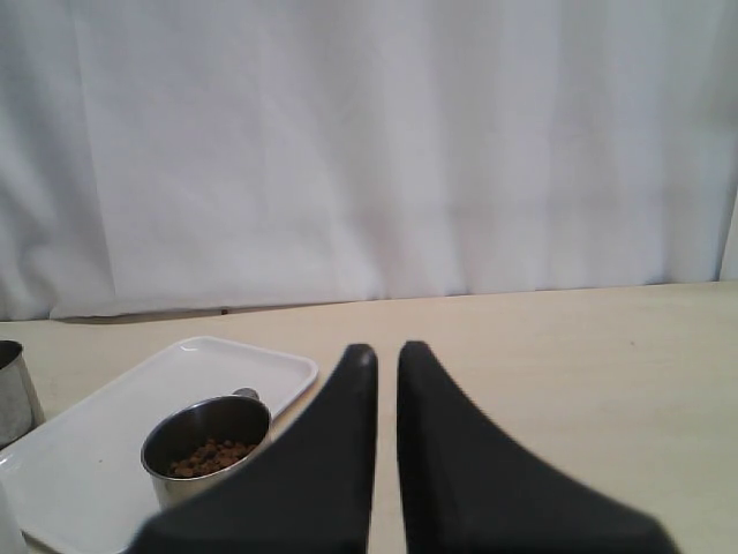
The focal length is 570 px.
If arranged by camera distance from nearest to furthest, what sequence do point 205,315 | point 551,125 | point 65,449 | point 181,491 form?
point 181,491 < point 65,449 < point 551,125 < point 205,315

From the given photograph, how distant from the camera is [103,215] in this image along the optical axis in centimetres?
60.2

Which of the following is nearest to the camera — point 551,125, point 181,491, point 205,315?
point 181,491

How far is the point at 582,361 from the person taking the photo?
53.5 centimetres

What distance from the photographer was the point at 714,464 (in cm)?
40.4

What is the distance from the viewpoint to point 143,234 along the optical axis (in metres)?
0.614

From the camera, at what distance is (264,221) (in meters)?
0.618

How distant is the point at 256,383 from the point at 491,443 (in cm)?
47.7

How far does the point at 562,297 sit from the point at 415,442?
0.613 m

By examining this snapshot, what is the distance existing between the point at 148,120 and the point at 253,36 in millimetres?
134

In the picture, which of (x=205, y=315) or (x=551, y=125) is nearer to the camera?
(x=551, y=125)

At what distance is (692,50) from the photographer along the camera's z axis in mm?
567

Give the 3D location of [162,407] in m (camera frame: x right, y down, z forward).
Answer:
(-0.181, 0.133, 0.504)

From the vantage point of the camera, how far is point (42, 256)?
62.3 centimetres

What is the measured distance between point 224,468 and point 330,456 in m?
0.338

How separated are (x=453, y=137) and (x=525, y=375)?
9.77 inches

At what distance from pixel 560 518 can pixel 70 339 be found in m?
0.680

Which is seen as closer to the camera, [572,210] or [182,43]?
[182,43]

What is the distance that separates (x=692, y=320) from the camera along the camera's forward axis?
0.596 m

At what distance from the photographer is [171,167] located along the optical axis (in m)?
0.587

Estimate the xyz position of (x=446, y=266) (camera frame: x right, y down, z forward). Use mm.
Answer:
(92, 10, 656)

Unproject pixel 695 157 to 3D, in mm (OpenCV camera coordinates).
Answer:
(351, -106, 613)

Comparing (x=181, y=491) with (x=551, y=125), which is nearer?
(x=181, y=491)
